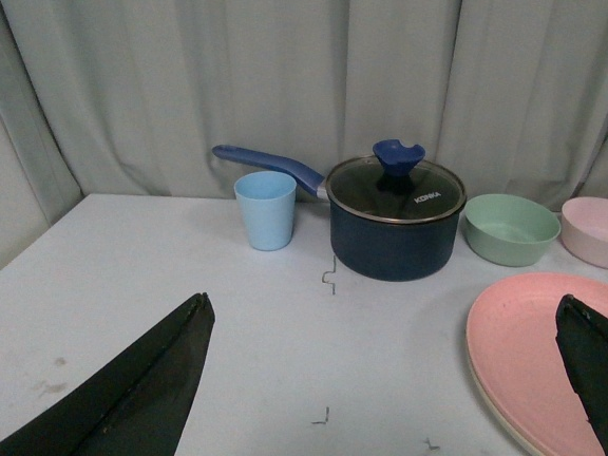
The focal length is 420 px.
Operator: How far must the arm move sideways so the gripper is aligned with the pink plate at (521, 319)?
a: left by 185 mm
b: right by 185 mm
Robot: b
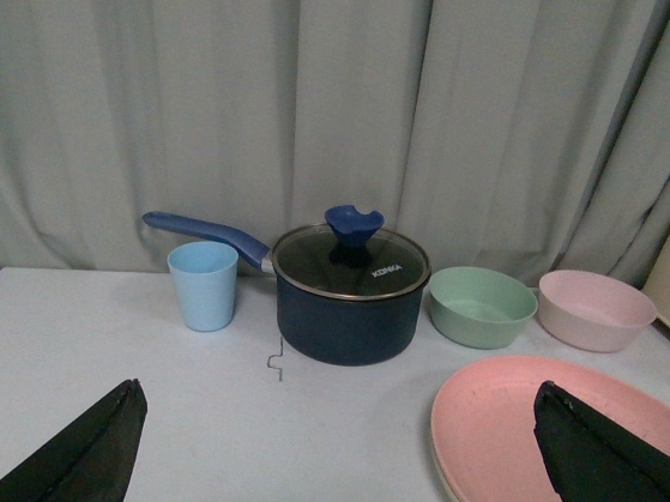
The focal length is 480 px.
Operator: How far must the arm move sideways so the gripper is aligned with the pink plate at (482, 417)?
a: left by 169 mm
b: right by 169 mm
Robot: b
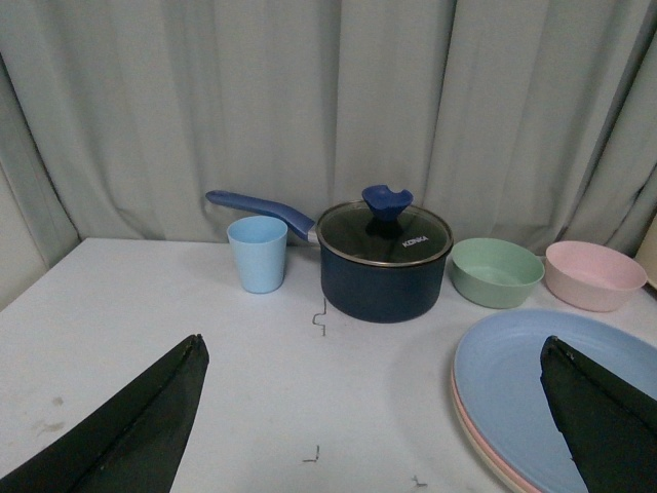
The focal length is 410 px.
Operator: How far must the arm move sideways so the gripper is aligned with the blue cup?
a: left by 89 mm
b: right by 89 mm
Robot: a
